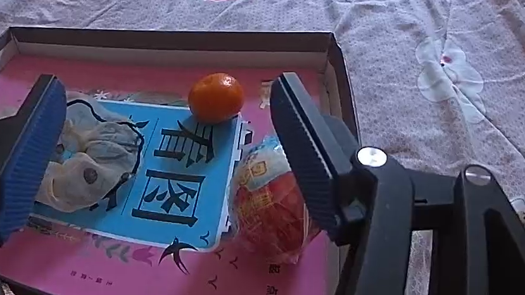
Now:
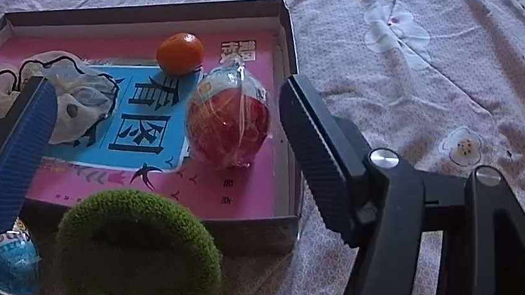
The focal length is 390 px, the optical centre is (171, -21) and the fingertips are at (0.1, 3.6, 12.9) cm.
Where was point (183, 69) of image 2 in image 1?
[219, 117]
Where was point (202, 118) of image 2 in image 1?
[255, 208]
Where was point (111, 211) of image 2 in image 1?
out of view
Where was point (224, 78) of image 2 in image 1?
[280, 157]
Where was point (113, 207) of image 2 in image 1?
out of view
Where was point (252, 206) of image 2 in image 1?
out of view
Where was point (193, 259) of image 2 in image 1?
out of view
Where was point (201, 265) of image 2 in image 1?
out of view
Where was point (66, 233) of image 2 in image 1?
out of view
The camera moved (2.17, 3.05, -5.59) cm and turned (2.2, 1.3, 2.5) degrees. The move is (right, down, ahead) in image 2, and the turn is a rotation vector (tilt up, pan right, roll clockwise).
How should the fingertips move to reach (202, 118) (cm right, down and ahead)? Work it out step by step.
Match in image 1: (255, 208)
Lens distortion: too large to triangulate
Depth by eye ~ 20.1 cm
Right of the camera ~ 1.7 cm
Down from the camera ~ 7.5 cm
Offset = (right, down, depth) - fingertips = (1.7, 7.5, 20.1) - (0.1, 3.6, 12.9) = (1.6, 3.9, 7.2) cm
Between the fingers? no
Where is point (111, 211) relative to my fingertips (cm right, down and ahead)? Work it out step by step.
Match in image 1: out of view, so can't triangulate
Depth by eye ~ 14.8 cm
Right of the camera ~ -2.6 cm
Down from the camera ~ 10.1 cm
Offset = (right, down, depth) - fingertips = (-2.6, 10.1, 14.8) - (0.1, 3.6, 12.9) = (-2.7, 6.5, 1.9) cm
Between the fingers? no
